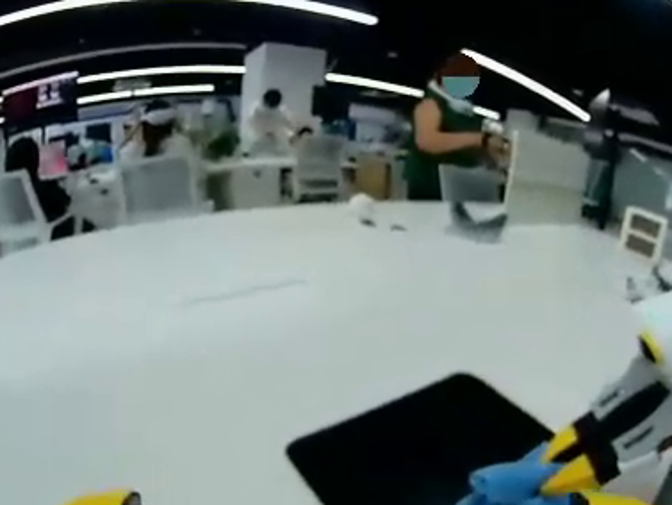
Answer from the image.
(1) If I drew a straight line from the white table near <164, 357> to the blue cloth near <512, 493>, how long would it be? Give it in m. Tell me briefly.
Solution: Somewhere around 0.38 meters.
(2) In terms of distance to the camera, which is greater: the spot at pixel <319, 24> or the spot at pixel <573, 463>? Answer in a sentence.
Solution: The spot at pixel <319, 24> is the farther one.
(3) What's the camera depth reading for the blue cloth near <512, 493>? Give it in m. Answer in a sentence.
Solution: It's roughly 0.21 meters from the lens.
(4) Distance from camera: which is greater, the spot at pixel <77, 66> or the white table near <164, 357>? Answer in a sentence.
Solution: The spot at pixel <77, 66> lies farther out.
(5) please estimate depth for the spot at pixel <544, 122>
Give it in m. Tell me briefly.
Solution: 5.33 meters, roughly.
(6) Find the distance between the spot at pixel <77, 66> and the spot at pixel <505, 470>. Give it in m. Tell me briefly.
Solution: Around 6.24 meters, point to point.
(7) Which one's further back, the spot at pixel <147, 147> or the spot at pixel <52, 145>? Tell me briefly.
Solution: The spot at pixel <52, 145>, I'd say.
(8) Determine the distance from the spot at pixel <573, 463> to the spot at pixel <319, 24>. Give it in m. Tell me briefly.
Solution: About 5.72 meters.
